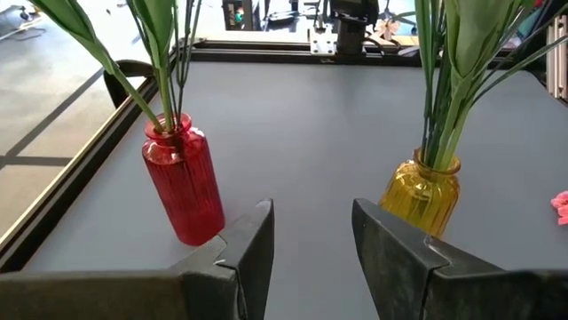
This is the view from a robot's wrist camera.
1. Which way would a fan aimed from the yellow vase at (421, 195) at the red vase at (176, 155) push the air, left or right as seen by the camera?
Left.
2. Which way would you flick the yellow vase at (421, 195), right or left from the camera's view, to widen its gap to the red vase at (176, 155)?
Right.
